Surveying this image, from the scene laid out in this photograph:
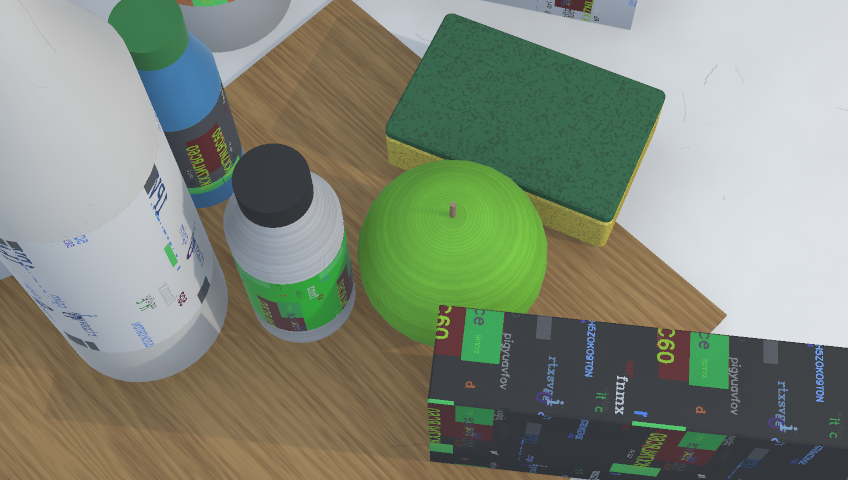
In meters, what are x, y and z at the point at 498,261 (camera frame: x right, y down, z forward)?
(0.030, 0.009, 0.495)

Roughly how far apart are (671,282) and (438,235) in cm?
13.3

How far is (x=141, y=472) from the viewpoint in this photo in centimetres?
53.1

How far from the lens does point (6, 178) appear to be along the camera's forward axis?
14.78 inches

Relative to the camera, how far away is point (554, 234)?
576mm

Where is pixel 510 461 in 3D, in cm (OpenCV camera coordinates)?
(3.7, 9.4, 51.4)

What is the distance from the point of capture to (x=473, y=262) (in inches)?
19.37

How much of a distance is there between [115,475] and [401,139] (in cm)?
19.8

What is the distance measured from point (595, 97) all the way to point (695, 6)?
104mm

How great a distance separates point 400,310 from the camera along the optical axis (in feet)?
1.658

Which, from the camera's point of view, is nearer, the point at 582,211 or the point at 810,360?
the point at 810,360

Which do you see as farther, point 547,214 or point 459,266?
point 547,214

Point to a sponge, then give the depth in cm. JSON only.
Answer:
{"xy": [528, 123], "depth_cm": 56.4}

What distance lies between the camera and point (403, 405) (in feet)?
1.778

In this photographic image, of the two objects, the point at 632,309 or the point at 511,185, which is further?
the point at 632,309

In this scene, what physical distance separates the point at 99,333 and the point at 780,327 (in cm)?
30.3

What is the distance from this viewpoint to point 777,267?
570 millimetres

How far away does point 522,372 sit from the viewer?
45.5 centimetres
